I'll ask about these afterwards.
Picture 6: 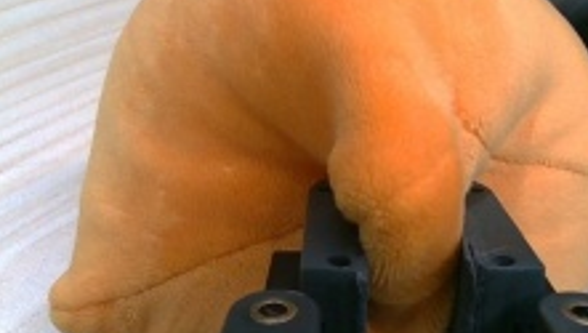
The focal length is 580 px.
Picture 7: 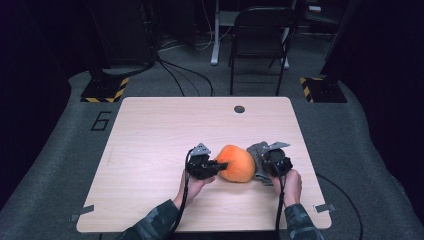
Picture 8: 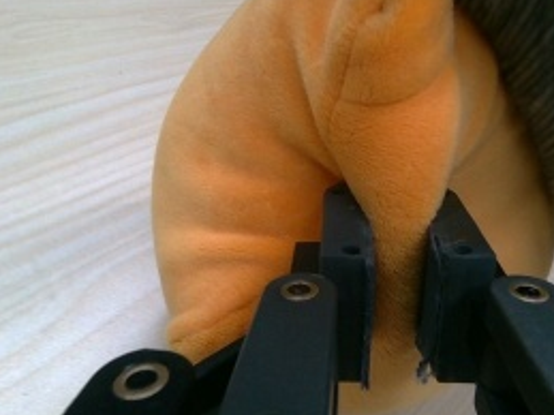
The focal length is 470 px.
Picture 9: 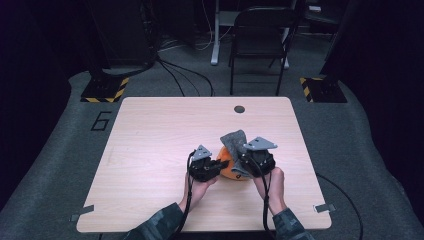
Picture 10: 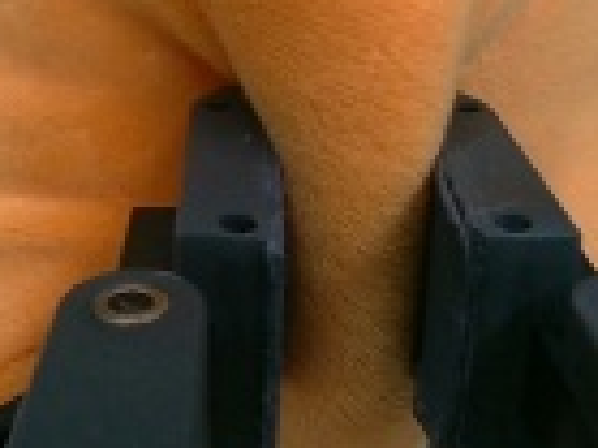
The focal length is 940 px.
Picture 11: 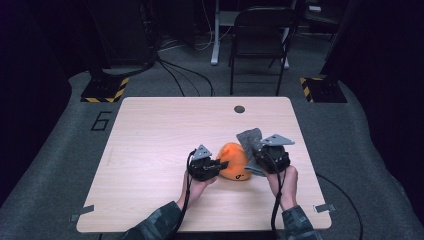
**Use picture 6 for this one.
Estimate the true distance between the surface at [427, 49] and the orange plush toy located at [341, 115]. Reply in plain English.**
The 3D distance between the surface at [427, 49] and the orange plush toy located at [341, 115] comes to 15 mm.

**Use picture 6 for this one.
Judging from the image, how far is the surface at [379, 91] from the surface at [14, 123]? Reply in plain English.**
The distance separating the surface at [379, 91] and the surface at [14, 123] is roughly 164 mm.

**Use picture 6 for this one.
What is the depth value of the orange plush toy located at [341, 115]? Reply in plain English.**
The camera sees the orange plush toy located at [341, 115] at a depth of 83 mm.

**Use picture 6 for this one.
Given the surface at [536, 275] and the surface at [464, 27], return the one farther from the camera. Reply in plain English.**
Between the surface at [536, 275] and the surface at [464, 27], the more distant from the lens is the surface at [464, 27].

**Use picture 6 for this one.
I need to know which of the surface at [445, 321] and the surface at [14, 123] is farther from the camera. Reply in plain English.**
Between the surface at [14, 123] and the surface at [445, 321], the one that lies farther from the camera is the surface at [14, 123].

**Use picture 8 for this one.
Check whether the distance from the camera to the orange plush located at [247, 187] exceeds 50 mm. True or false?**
true

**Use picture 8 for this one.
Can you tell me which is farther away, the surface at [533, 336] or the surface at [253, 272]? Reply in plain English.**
Of the surface at [533, 336] and the surface at [253, 272], the camera is farther from the surface at [253, 272].

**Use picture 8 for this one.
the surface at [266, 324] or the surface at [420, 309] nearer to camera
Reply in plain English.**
Comparing the surface at [266, 324] and the surface at [420, 309], the smaller distance from the camera belongs to the surface at [266, 324].

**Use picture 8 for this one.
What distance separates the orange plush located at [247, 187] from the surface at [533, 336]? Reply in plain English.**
The surface at [533, 336] lies at a distance from the orange plush located at [247, 187] of about 63 mm.

